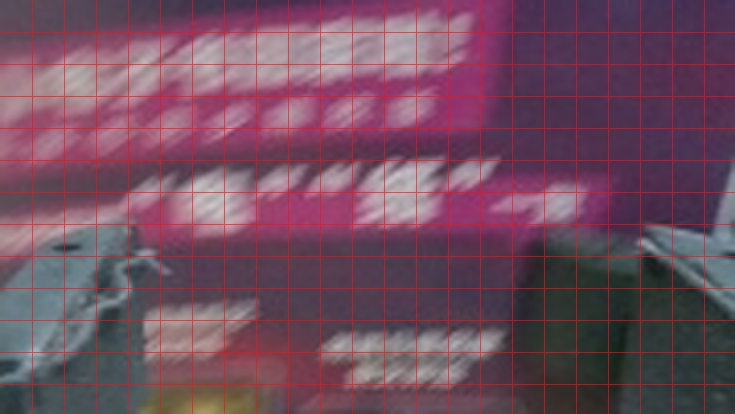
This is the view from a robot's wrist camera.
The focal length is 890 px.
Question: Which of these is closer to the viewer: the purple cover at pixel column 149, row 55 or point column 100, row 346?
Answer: point column 100, row 346

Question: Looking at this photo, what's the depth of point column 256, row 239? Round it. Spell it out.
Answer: fifteen centimetres

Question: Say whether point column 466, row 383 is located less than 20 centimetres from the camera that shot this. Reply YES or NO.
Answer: YES

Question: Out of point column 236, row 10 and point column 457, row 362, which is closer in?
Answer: point column 236, row 10

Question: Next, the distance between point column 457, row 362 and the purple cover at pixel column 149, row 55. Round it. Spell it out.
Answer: eight centimetres

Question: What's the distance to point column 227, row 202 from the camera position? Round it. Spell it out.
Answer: fifteen centimetres

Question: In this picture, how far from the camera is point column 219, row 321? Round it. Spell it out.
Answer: sixteen centimetres

